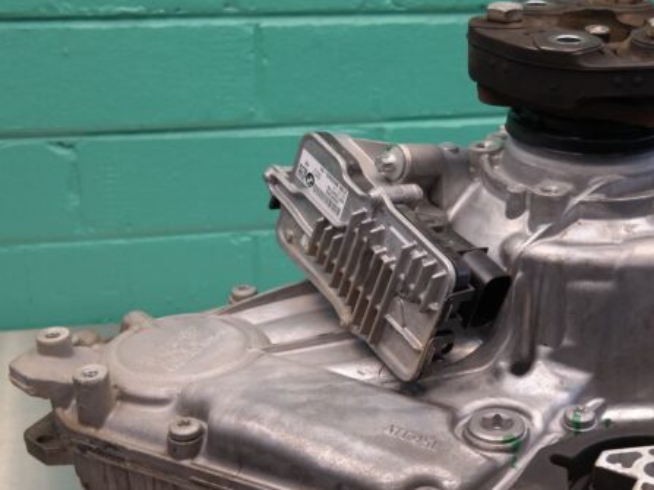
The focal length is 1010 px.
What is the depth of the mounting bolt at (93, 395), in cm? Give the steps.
Opposite edges: (91, 363), (98, 427)
Actual size: about 3.3 cm
Apparent size = sqrt((98 - 91)^2 + (427 - 363)^2) = 64 px
Distance = focal length * actual size / apparent size = 1010 * 3.3 / 64 = 52.1 cm
